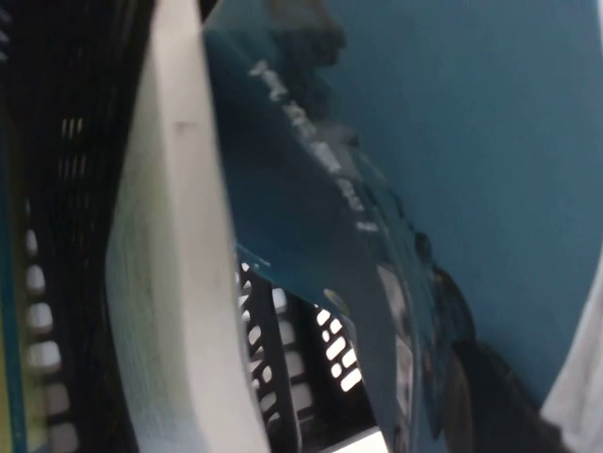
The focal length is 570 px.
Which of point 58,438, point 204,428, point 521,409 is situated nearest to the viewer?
point 521,409

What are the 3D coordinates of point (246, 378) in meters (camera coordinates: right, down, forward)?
(-0.013, 0.036, 0.141)

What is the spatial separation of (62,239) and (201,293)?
194 millimetres

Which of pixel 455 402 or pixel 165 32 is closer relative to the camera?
pixel 455 402

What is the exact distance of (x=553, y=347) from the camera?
0.334ft

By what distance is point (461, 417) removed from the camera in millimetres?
98

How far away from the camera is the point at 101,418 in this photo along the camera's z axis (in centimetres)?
29.7

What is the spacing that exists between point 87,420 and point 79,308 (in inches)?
2.53

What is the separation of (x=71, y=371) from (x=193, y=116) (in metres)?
0.225

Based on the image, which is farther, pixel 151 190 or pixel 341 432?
pixel 341 432

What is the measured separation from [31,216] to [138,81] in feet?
0.616

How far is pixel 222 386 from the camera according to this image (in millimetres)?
139

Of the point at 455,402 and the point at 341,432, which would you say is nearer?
the point at 455,402

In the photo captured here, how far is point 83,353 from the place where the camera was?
30.6cm

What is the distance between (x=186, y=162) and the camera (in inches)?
5.74

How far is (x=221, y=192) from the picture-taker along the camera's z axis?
0.489 feet

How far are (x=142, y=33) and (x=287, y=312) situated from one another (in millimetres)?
252

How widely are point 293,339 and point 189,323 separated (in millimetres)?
245

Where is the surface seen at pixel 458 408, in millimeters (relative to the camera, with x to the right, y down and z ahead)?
(28, 31, 101)

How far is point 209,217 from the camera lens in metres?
0.145

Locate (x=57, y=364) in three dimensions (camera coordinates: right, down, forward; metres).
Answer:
(-0.134, 0.073, 0.320)

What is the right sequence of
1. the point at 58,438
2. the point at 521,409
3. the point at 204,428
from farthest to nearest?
the point at 58,438 → the point at 204,428 → the point at 521,409

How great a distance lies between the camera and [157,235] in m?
0.157
